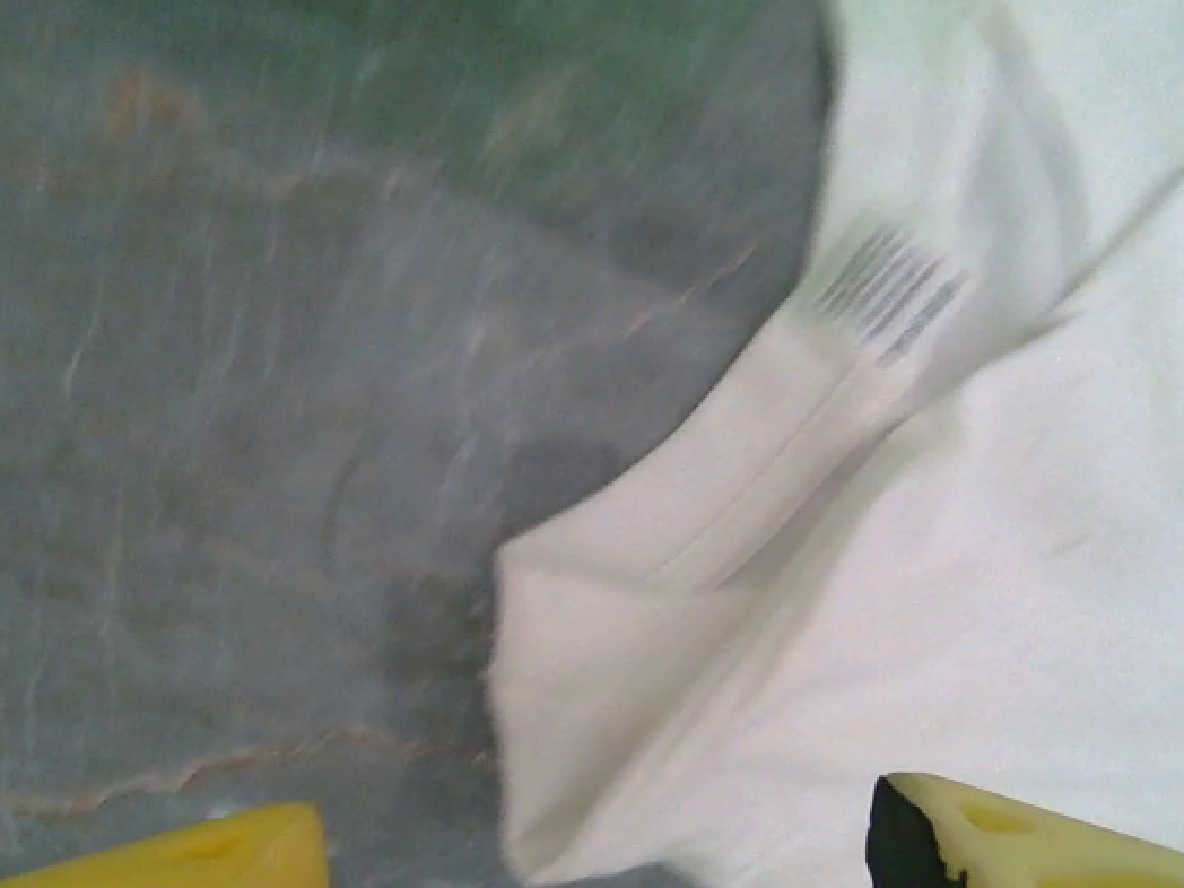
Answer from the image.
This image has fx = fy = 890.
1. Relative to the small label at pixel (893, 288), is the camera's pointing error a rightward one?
no
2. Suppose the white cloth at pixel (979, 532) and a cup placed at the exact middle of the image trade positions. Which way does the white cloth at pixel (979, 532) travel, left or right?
left
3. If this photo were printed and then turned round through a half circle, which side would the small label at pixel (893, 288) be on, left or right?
left
